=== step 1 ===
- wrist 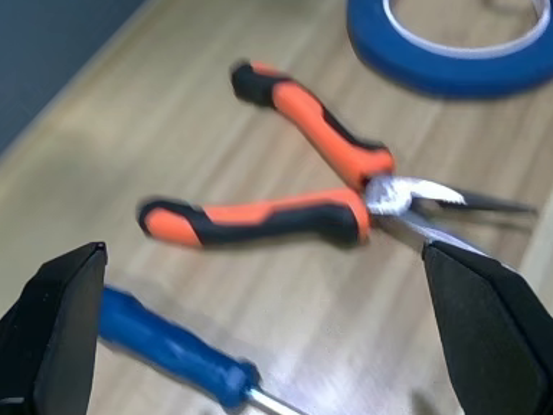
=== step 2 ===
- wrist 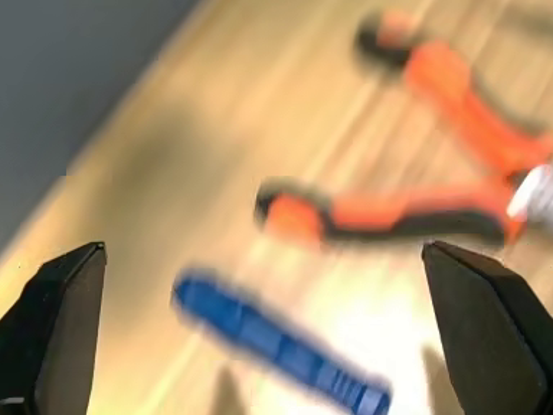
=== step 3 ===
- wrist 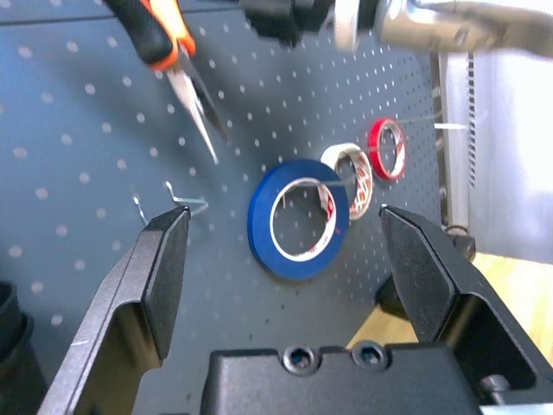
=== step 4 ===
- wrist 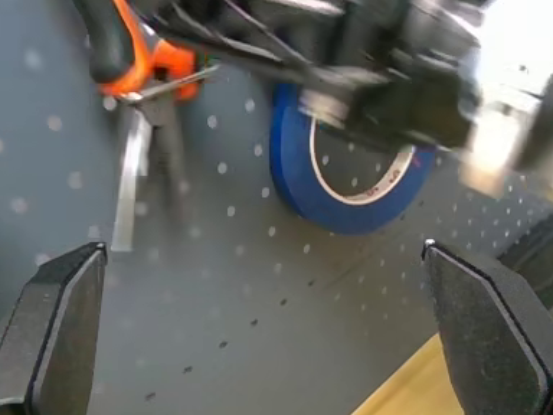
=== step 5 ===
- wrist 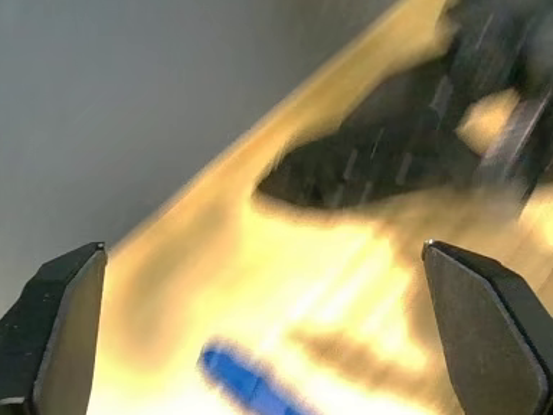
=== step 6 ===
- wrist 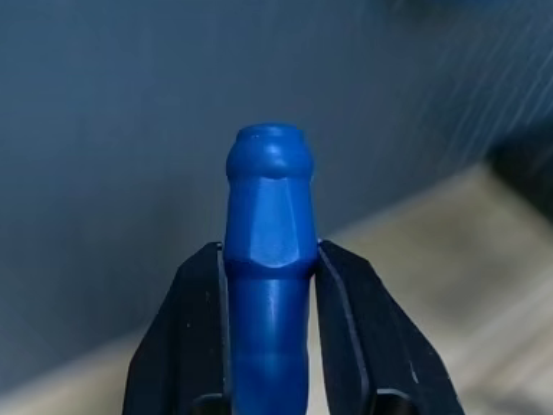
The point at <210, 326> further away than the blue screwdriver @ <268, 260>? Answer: No.
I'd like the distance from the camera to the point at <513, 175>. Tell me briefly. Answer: 41.3 centimetres, roughly.
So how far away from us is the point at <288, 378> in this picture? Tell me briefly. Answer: Estimated at 11.8 centimetres.
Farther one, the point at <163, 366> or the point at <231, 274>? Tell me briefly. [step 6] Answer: The point at <231, 274> is deeper.
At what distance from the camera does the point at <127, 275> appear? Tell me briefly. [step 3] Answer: Maybe 8.5 centimetres.
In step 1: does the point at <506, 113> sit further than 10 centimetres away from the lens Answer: Yes.
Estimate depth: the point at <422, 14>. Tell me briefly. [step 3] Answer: The camera is 16.3 centimetres from the point at <422, 14>.
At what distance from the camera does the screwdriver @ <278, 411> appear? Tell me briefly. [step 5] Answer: Roughly 23.7 centimetres.
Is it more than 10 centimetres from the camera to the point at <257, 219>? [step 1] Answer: Yes.
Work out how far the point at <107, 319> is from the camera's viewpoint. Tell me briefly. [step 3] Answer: About 7.3 centimetres from the camera.
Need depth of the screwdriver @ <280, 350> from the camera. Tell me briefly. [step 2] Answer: It's 20.2 centimetres away.
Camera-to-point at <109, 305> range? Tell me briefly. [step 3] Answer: 7.6 centimetres, roughly.
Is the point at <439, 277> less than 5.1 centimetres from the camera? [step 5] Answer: No.
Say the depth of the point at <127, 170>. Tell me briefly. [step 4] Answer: It's 23.2 centimetres away.
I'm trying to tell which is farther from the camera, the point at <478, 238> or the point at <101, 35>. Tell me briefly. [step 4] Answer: The point at <478, 238> is further.
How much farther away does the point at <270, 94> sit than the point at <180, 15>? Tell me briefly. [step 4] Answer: By about 8.7 centimetres.
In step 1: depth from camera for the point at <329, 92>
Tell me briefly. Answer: 28.1 centimetres from the camera.
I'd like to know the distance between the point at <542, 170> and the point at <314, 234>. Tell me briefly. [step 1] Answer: 10.0 centimetres or so.
